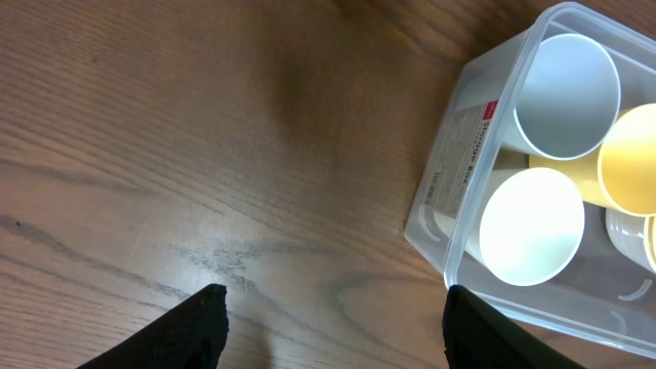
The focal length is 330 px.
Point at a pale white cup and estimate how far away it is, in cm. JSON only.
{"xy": [527, 230], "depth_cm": 21.6}
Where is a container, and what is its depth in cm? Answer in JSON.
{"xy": [592, 303], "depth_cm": 33.3}
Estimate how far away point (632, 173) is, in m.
0.23
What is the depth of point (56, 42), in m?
0.23
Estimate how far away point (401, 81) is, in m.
0.28
